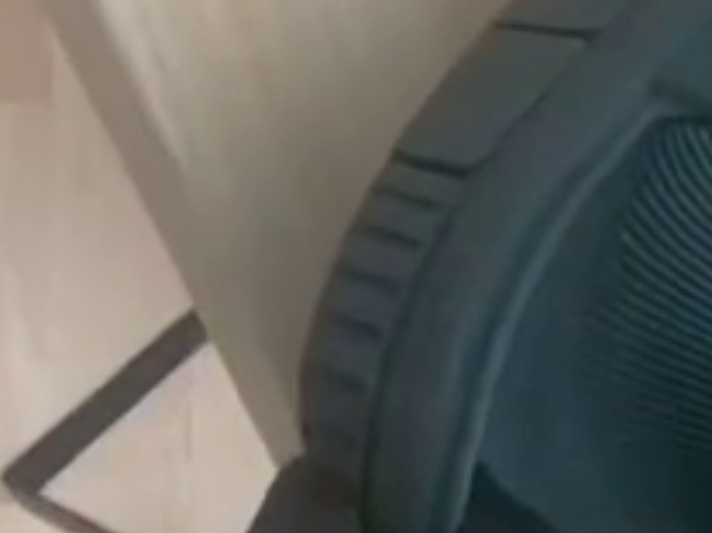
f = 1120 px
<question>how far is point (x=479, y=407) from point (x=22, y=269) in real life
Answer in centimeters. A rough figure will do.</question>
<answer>Approximately 22cm.</answer>
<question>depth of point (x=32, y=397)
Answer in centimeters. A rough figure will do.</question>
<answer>Approximately 29cm.</answer>
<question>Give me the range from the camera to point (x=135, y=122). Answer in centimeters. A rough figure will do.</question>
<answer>Approximately 14cm.</answer>
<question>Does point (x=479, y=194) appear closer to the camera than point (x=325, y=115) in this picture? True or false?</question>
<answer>True.</answer>
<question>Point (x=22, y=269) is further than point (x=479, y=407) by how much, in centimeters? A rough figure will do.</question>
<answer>Approximately 19cm.</answer>
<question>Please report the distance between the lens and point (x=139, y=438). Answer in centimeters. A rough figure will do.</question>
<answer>Approximately 32cm.</answer>
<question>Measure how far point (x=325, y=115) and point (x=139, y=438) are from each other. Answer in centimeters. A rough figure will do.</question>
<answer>Approximately 19cm.</answer>
